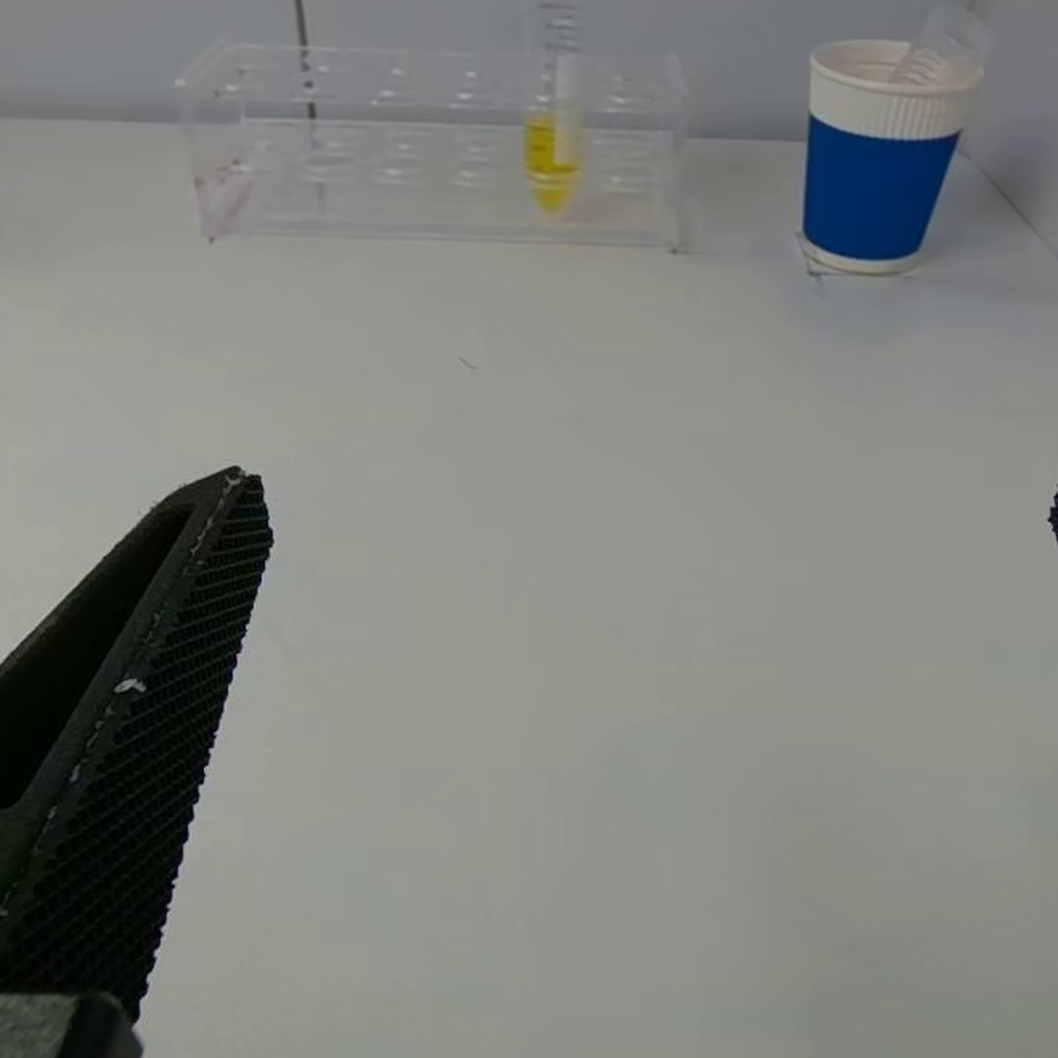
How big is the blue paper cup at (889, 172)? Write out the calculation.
Real size ≈ 11.0 cm
Edges: (884, 272), (897, 42)
Size in pixels = √((897 - 884)² + (272 - 42)²) = 230 px
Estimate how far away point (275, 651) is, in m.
0.296
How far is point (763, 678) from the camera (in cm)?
29.5
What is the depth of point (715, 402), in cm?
41.0
